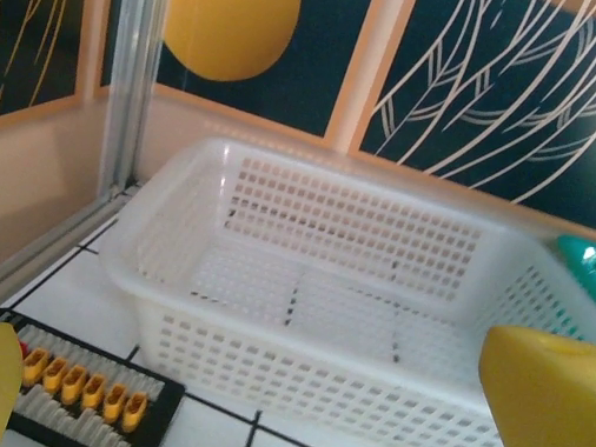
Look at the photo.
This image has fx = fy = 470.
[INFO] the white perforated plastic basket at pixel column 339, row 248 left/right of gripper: right
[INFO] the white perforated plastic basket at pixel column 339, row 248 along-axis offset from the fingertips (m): 0.336
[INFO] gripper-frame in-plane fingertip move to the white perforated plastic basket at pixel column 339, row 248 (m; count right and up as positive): 0.098, -0.210
